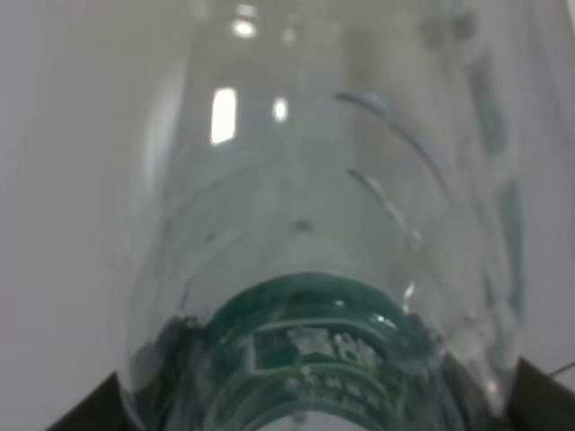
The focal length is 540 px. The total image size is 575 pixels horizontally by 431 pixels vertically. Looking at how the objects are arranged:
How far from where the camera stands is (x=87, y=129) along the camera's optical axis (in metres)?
0.23

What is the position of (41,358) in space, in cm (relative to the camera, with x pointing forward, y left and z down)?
(22.8, 10.1, 6.1)

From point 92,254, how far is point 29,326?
0.04m

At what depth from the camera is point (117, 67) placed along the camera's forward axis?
0.775 feet

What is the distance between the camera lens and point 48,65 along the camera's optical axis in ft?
0.75

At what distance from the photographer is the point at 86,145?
23.0 centimetres

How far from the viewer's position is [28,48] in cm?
22.8

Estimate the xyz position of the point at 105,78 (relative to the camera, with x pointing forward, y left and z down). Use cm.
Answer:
(23.3, 7.7, -5.6)

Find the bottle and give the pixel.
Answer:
(306,224)

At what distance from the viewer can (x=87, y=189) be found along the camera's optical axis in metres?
0.23

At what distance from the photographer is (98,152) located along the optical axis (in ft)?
0.76

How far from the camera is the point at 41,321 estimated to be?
229 millimetres

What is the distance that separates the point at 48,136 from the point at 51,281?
60mm

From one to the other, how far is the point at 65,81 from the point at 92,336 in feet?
0.35

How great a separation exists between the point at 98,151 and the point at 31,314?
7.3 cm
